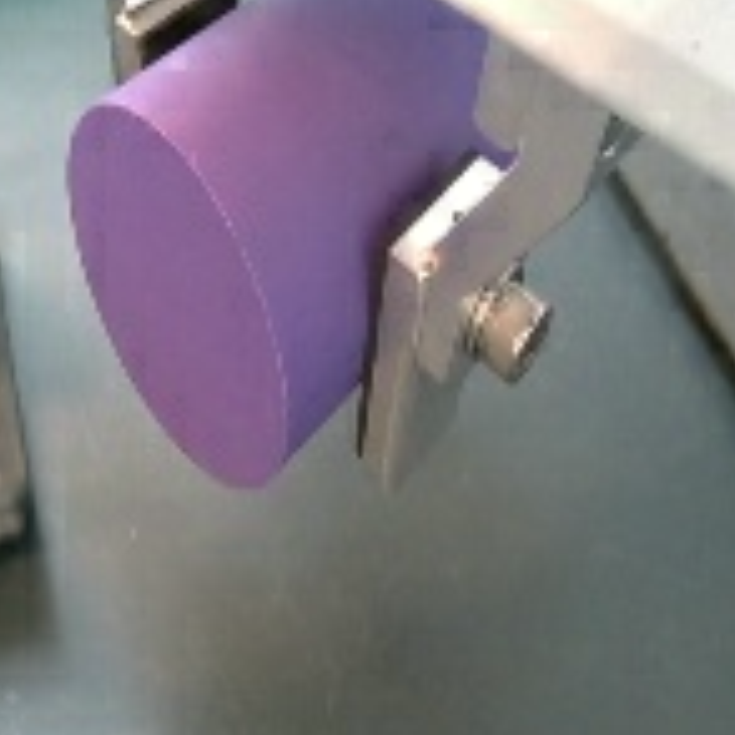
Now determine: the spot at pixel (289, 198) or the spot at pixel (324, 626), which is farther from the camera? The spot at pixel (324, 626)
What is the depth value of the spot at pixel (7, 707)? 173 millimeters
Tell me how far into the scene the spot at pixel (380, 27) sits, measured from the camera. 124 millimeters
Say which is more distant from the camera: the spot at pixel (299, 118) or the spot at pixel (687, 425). The spot at pixel (687, 425)
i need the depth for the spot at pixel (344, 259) 115 millimeters
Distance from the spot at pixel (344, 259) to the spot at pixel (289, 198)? 11 millimeters
